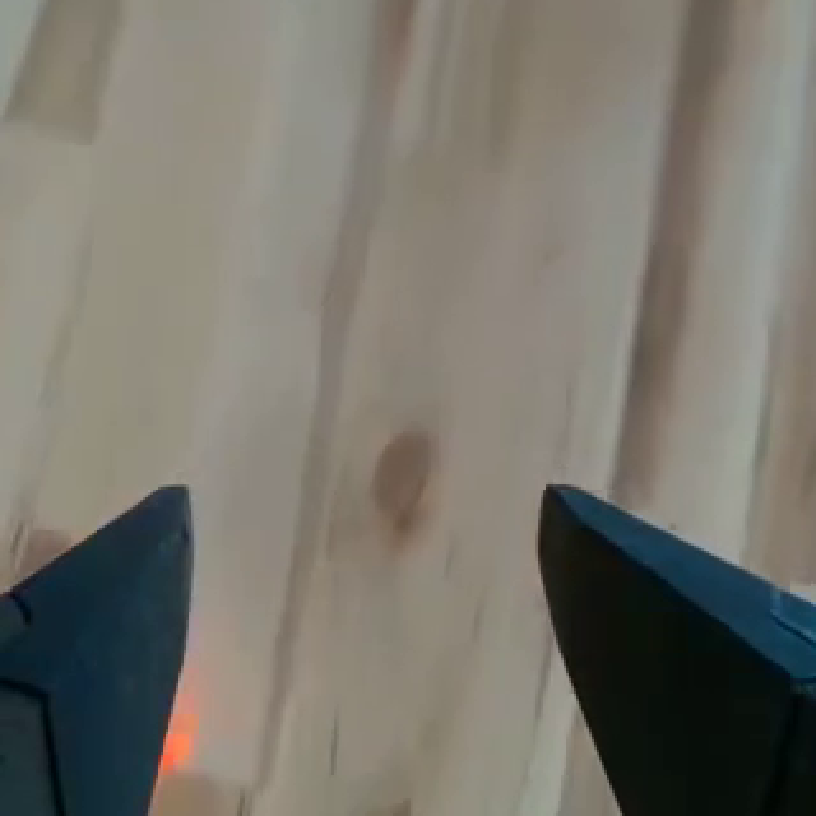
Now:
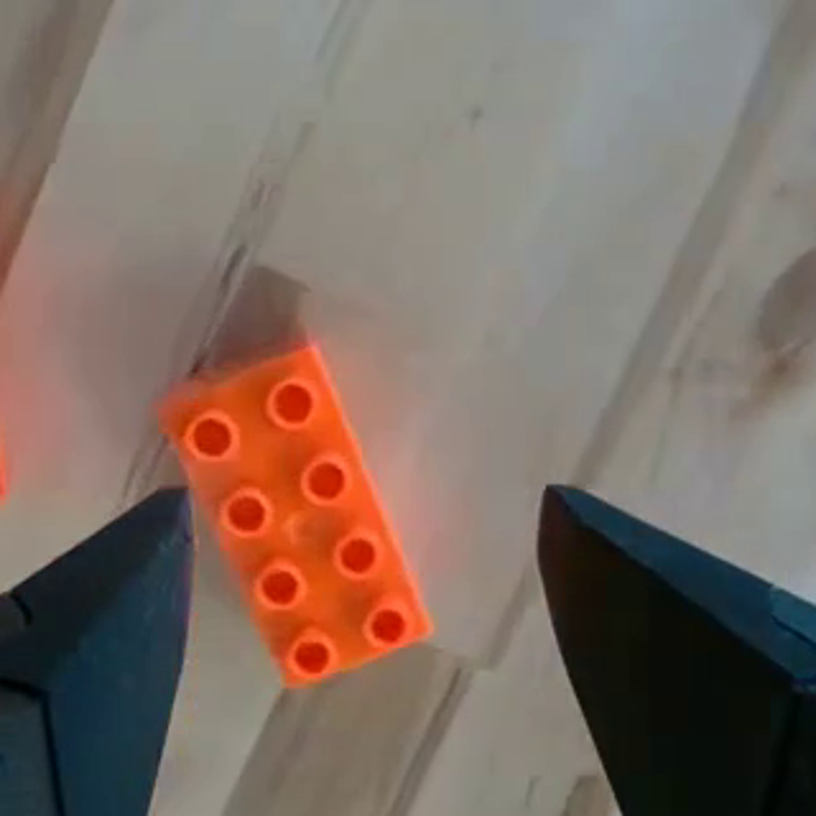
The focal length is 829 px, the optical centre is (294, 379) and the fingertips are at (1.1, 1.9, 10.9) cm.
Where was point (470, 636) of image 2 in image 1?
[241, 767]
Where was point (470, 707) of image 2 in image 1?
out of view
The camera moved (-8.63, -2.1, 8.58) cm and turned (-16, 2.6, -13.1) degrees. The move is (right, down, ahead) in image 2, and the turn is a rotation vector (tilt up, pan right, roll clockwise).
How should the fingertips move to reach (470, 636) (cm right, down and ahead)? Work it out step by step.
Same point in image 1: (241, 767)
Lens distortion: small
With the camera's turn undone = (241, 767) rotated by (16, -2.6, 13.1) degrees = (154, 491)
Parallax in x = 154 − 470 = -316 px
Pixels from centre = 154 − 294 = -140 px
Depth = (focal length × move right − pixels from centre × move ahead) / parallax = (829 × (-8.63) − (-140) × 8.58) / (-316) = (-7154.27 − (-1201.2)) / (-316) = -5953.07 / (-316) = 18.8 cm
Right of the camera = (x − centre x) × depth / focal length = (470 − 294) × 18.8 / 829 = 4.0 cm
Down from the camera = (y − centre y) × depth / focal length = (636 − 379) × 18.8 / 829 = 5.8 cm
Offset = (right, down, depth) − fingertips = (4.0, 5.8, 18.8) − (1.1, 1.9, 10.9) = (2.9, 3.9, 7.9) cm
Between the fingers? no
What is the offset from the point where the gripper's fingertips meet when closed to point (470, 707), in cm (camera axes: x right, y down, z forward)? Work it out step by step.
Same point in image 1: out of view, so can't triangulate
Depth by eye ≈ 19.2 cm
Right of the camera = (x − centre x) × depth / focal length = (470 − 294) × 19.2 / 829 = 4.1 cm
Down from the camera = (y − centre y) × depth / focal length = (707 − 379) × 19.2 / 829 = 7.6 cm
Offset = (right, down, depth) − fingertips = (4.1, 7.6, 19.2) − (1.1, 1.9, 10.9) = (3.0, 5.7, 8.3) cm
Between the fingers? no
